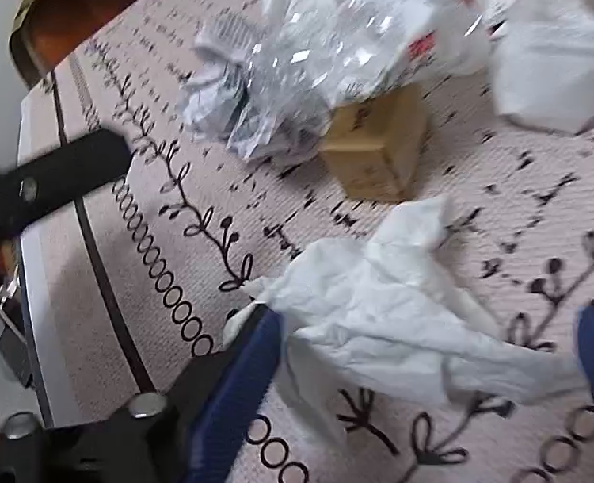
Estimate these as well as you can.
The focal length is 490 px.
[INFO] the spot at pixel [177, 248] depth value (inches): 9
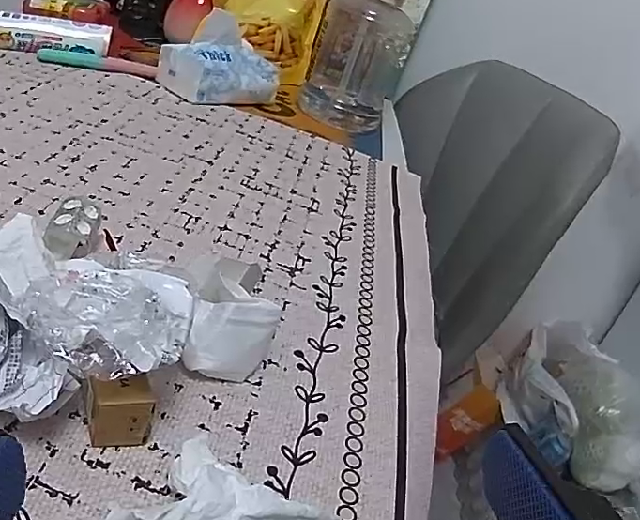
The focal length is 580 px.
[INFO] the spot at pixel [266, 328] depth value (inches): 12
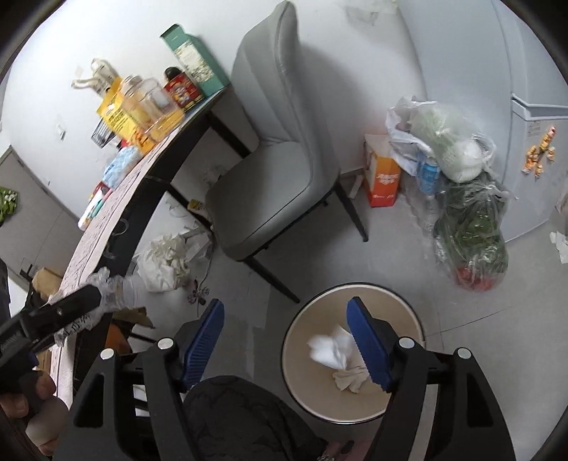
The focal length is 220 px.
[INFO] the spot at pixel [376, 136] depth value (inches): 31
